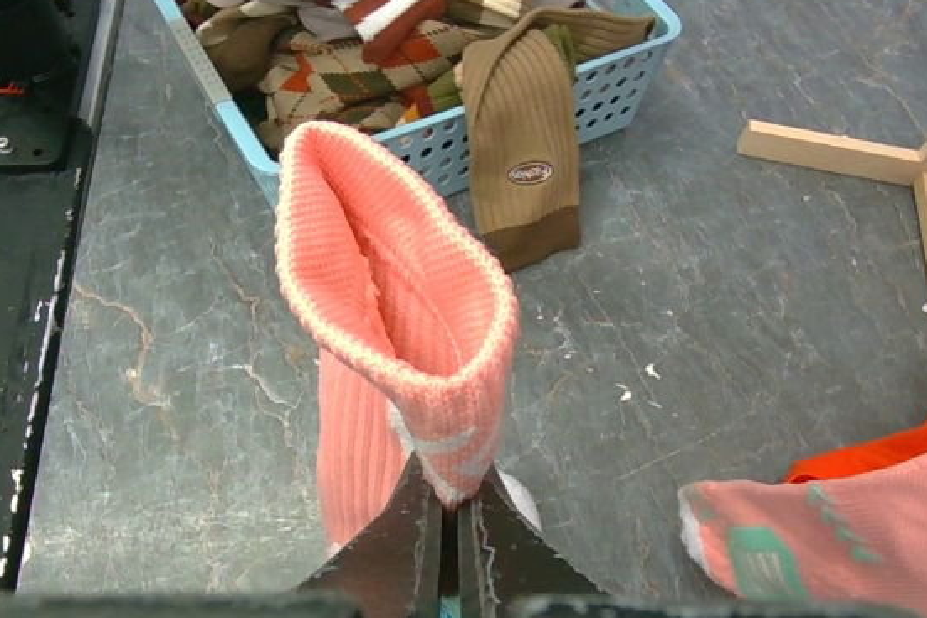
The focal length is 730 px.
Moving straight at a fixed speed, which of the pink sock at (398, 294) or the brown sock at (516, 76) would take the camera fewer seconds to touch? The pink sock.
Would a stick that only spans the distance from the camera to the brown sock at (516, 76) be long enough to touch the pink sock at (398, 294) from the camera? Yes.
